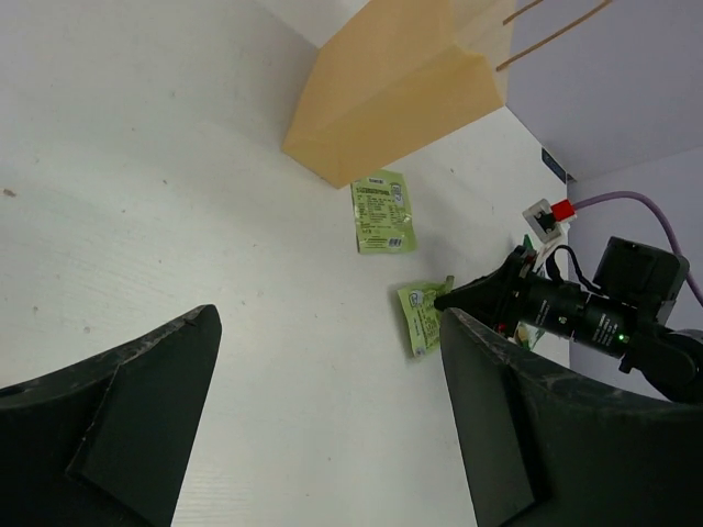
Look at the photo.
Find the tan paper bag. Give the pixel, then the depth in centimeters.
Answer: x=395, y=93, 34 cm
